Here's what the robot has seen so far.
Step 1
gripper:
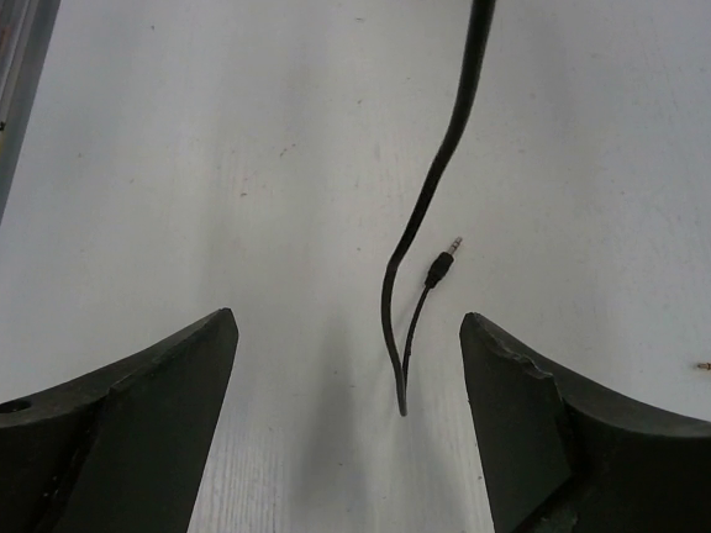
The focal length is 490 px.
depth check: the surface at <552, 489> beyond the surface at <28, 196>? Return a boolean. False
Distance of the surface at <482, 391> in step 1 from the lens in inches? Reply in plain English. It's about 5.0 in away.
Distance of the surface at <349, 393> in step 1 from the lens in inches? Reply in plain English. Approximately 8.9 in.
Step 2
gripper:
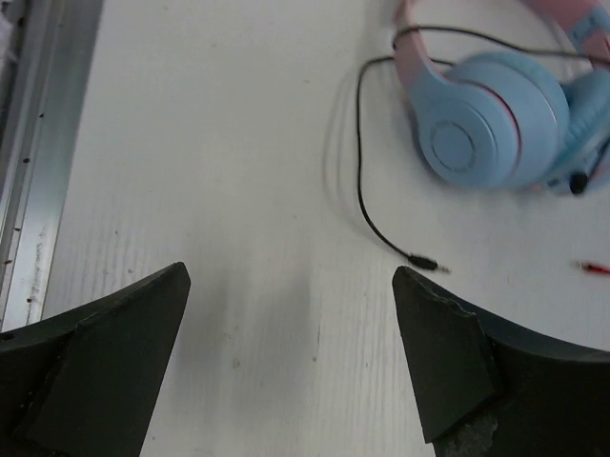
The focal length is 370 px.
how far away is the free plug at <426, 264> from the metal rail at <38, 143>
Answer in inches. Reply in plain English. My estimate is 9.8 in.
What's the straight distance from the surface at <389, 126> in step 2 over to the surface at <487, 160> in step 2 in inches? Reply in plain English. That's roughly 3.0 in.
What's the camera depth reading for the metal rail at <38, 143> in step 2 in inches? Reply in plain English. 8.2 in or so.
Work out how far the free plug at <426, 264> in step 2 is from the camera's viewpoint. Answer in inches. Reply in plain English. It's about 10.1 in away.
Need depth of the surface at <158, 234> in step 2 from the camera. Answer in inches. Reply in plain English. 8.5 in, roughly.
